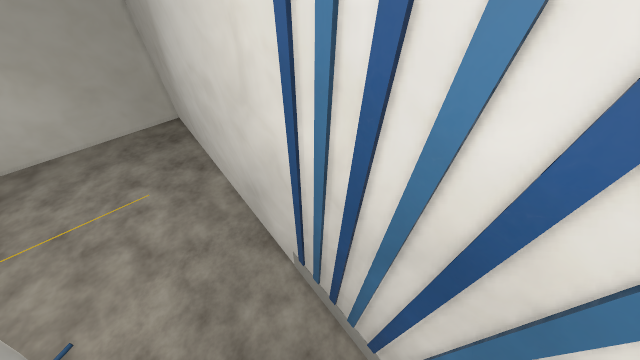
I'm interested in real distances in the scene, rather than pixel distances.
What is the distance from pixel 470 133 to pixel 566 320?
38.4cm

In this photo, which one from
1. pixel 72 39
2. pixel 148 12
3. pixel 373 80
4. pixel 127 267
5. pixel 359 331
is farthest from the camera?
pixel 72 39

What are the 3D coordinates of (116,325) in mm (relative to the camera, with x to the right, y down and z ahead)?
(-1546, 1105, 1789)

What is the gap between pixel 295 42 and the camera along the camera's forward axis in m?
0.679

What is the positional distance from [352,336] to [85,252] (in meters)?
2.489

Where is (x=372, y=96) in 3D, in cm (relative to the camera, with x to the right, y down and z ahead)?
(11.9, -18.9, 53.3)

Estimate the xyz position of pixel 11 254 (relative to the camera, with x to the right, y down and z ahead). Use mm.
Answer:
(-2808, 678, 2144)

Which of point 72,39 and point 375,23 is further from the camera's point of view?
point 72,39

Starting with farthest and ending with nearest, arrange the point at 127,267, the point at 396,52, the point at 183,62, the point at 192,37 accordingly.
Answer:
the point at 127,267
the point at 183,62
the point at 192,37
the point at 396,52

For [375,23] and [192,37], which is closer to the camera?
[375,23]

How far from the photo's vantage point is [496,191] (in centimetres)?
43.5

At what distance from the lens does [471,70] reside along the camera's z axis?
0.362 m

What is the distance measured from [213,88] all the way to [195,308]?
5.528ft

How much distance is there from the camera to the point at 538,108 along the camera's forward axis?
335 mm

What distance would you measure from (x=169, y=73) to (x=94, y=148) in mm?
1699

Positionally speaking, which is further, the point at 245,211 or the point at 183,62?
the point at 245,211

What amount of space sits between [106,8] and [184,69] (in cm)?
170.2

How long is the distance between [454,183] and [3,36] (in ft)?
13.065

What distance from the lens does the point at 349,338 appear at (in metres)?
1.768

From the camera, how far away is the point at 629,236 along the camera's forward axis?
32.4cm

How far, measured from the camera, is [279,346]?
67.90 inches

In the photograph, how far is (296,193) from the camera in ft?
3.934

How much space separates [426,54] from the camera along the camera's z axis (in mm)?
418
